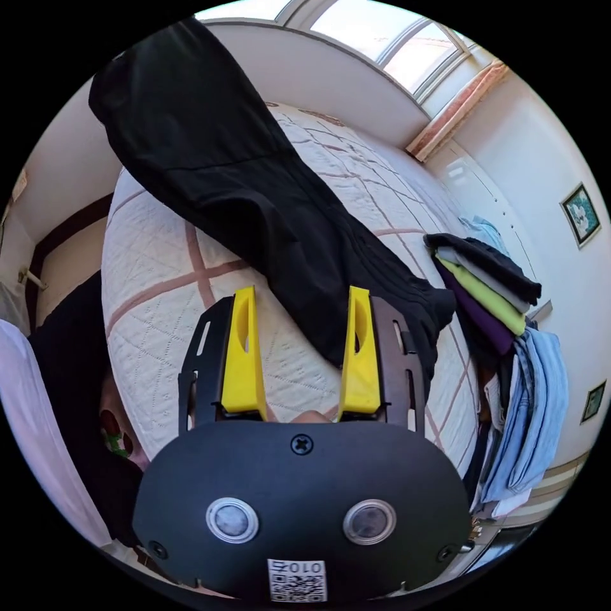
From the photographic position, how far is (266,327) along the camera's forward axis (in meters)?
0.172

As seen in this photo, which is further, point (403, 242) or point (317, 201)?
point (403, 242)

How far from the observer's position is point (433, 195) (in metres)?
0.786

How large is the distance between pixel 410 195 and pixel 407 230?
0.310 meters

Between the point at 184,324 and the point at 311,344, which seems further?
the point at 311,344

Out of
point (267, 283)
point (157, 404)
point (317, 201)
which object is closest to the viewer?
point (157, 404)

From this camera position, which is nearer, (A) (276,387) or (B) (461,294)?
(A) (276,387)

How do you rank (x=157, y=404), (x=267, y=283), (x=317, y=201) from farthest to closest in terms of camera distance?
(x=317, y=201) → (x=267, y=283) → (x=157, y=404)

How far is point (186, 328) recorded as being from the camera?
14.1cm

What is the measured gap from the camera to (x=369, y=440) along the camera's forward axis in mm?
47

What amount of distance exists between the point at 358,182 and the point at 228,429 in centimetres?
50.9

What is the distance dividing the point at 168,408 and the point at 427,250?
58.5 centimetres

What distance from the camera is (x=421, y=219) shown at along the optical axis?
0.465 meters

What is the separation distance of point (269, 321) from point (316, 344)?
0.052 metres

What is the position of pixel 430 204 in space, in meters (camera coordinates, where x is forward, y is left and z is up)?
(0.636, -0.593, 0.512)

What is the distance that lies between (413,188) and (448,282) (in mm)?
548

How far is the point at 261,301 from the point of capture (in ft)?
0.582

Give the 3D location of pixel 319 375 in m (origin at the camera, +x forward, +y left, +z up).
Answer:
(0.179, -0.014, -0.066)

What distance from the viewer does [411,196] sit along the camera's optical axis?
1.745 feet

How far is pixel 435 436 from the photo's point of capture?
0.211 m

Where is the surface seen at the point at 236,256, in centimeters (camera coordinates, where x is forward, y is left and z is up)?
(18.1, 7.7, 6.1)

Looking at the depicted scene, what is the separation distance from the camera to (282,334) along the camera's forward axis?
0.177 metres

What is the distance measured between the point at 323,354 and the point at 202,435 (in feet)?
0.479
